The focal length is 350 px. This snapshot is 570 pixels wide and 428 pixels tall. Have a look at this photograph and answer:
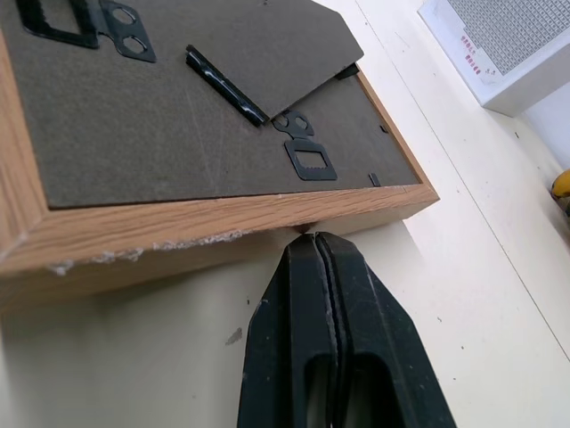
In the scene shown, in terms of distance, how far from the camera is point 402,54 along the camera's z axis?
31.7 cm

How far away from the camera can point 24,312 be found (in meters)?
0.077

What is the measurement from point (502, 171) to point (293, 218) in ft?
0.993

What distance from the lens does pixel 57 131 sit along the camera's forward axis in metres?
0.065

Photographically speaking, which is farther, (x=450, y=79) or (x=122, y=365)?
(x=450, y=79)

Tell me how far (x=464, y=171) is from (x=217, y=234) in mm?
246

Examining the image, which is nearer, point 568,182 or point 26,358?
point 26,358

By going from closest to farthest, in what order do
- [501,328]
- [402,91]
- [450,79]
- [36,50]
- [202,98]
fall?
[36,50] < [202,98] < [501,328] < [402,91] < [450,79]

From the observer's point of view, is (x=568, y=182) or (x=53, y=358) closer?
(x=53, y=358)

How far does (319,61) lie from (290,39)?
0.59 inches

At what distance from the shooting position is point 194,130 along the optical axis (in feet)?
0.285

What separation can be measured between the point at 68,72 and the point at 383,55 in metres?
0.271

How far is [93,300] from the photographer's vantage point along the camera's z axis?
0.282ft

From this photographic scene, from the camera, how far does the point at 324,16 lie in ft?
0.562

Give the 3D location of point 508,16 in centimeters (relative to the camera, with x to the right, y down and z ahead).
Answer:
(23.5, -20.4, 35.9)

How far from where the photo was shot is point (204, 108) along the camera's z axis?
9.4cm

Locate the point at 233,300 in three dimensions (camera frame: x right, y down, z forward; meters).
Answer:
(-0.014, 0.026, 0.105)

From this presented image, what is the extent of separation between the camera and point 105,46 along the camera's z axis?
3.30 inches

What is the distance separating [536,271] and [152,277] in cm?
27.2

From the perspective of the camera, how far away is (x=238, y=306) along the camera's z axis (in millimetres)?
104

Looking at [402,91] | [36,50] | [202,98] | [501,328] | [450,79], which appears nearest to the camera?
[36,50]

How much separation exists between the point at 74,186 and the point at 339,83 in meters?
0.138

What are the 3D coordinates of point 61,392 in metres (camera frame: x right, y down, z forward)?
(-0.047, 0.038, 0.074)
